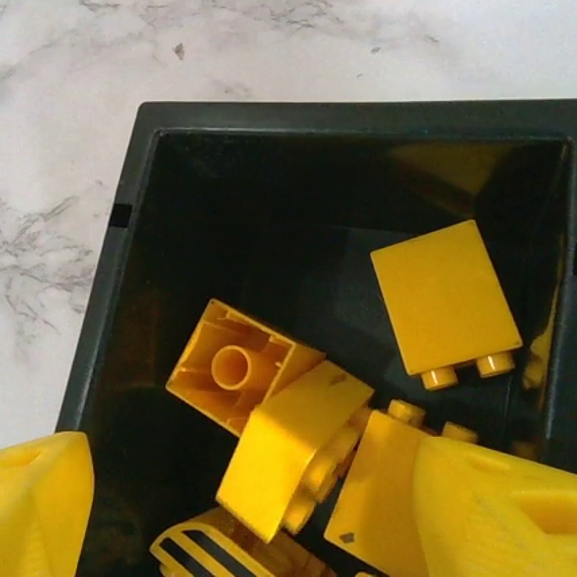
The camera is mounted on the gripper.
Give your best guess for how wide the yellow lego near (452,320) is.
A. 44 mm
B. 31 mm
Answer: B.
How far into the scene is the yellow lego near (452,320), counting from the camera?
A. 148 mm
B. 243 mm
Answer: A.
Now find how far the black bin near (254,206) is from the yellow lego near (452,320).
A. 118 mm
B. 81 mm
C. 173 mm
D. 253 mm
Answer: B.
